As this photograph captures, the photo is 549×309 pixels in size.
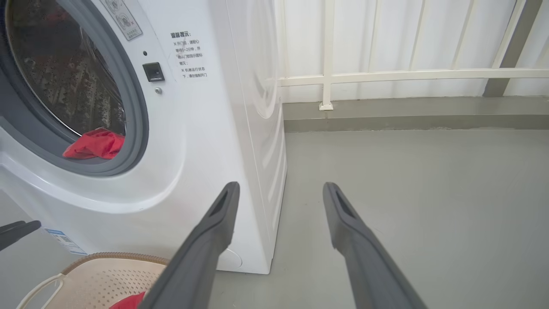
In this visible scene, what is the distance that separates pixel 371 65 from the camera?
1.064m

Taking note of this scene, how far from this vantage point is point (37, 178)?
0.414 m

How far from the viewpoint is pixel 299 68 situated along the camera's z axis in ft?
3.772

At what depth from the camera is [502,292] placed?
412 millimetres

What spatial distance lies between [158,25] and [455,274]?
0.700 m

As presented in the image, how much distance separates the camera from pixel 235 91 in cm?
26.9

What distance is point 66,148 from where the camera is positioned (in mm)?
404

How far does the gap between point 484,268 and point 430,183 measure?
1.011 ft

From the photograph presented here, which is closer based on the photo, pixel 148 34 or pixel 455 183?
pixel 148 34

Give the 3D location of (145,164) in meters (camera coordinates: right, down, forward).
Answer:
(-0.217, -0.011, 0.354)

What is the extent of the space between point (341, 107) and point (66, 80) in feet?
3.669

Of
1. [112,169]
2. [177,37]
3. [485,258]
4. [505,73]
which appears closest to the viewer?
[177,37]

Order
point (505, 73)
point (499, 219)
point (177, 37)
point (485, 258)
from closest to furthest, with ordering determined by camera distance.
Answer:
point (177, 37) → point (485, 258) → point (499, 219) → point (505, 73)

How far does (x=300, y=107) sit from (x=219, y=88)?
1017 millimetres

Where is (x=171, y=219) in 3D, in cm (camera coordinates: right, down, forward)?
(-19.7, 9.3, 40.4)

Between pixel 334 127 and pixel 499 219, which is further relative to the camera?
pixel 334 127

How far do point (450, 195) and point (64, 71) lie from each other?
1158 millimetres

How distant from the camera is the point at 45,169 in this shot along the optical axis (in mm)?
401

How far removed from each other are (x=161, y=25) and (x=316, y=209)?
587 mm

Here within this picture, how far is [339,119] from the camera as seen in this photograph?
1.050 metres

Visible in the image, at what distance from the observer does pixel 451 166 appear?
761 mm

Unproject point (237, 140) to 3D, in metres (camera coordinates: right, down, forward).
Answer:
(-0.049, -0.040, 0.282)

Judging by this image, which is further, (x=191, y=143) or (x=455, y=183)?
(x=455, y=183)
